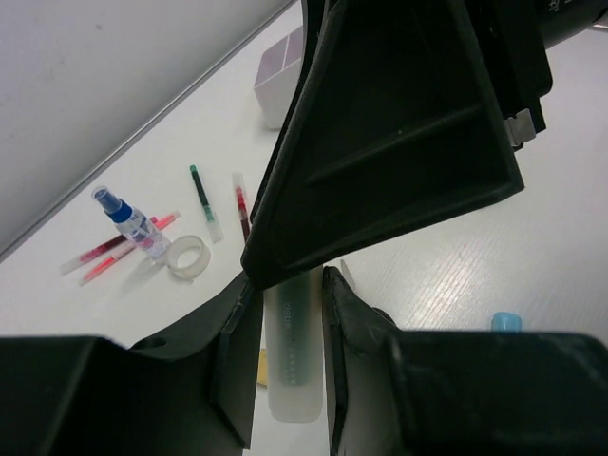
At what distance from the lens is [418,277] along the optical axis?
1.262ft

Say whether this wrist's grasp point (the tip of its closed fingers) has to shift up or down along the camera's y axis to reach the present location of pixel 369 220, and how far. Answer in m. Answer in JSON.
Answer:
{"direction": "up", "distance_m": 0.020}

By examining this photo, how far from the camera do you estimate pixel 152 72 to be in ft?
2.114

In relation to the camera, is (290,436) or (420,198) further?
(290,436)

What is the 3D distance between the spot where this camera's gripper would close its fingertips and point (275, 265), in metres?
0.040

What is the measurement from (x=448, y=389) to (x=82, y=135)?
705 millimetres

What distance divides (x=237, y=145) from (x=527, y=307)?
420mm

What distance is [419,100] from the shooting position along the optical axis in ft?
0.320

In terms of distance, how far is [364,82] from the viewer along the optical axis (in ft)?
0.315

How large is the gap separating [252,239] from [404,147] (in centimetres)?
5.0

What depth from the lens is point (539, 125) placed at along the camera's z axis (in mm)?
101

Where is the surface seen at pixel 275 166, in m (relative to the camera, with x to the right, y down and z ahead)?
(-0.008, -0.018, 0.102)

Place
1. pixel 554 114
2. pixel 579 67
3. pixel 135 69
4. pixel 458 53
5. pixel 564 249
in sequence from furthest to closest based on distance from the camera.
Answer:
pixel 135 69 → pixel 579 67 → pixel 554 114 → pixel 564 249 → pixel 458 53

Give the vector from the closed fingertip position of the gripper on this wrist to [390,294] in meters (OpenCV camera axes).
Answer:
(0.092, 0.048, 0.232)

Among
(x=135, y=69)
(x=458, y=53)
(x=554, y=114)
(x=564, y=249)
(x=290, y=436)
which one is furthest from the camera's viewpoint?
(x=135, y=69)

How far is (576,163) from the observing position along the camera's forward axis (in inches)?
16.49

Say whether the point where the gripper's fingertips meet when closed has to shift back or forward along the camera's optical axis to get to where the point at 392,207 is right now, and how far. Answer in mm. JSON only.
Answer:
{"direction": "back", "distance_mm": 46}

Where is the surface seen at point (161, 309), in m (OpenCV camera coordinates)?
(-0.169, 0.089, 0.428)

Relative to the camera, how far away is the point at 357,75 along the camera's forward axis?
95mm

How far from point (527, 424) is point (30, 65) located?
674 mm

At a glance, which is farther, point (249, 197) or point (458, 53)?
point (249, 197)

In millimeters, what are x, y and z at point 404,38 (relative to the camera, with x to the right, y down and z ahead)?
(25, -49, 93)

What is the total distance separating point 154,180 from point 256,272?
0.492 m

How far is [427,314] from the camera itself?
36.3cm

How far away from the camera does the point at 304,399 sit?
14.6cm

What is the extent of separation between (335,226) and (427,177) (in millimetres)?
29

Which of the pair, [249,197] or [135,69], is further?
[135,69]
